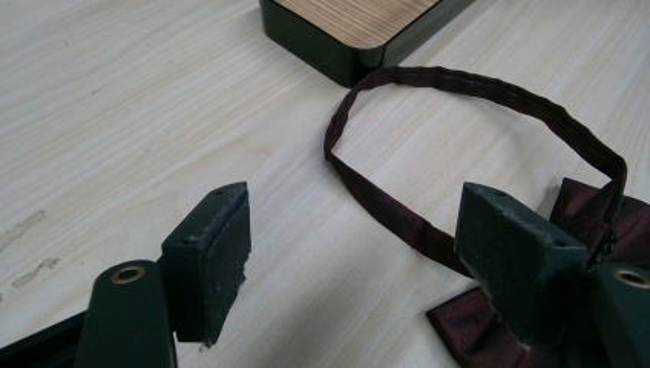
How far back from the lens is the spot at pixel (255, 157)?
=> 181 mm
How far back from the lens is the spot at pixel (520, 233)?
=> 74 mm
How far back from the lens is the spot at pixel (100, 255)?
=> 150 mm
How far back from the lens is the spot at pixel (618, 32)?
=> 254 mm
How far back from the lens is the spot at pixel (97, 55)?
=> 212 mm
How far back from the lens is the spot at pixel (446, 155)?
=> 188 mm
